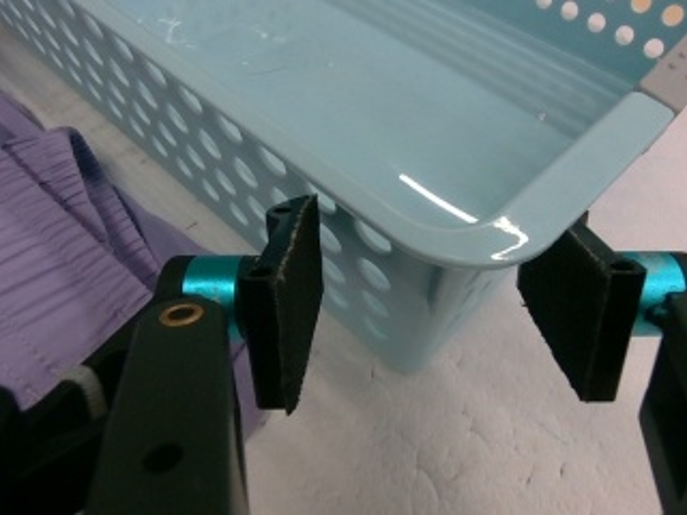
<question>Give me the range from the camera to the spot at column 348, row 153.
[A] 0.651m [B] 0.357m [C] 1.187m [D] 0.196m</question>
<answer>[D]</answer>
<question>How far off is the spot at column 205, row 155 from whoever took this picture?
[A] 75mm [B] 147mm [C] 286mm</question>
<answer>[B]</answer>
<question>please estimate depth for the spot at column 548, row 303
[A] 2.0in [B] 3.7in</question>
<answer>[B]</answer>
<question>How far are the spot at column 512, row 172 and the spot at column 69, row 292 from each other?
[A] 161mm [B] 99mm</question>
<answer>[A]</answer>
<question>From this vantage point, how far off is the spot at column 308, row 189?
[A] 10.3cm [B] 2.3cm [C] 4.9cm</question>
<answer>[A]</answer>
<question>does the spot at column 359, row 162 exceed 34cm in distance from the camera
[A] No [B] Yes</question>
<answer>[A]</answer>
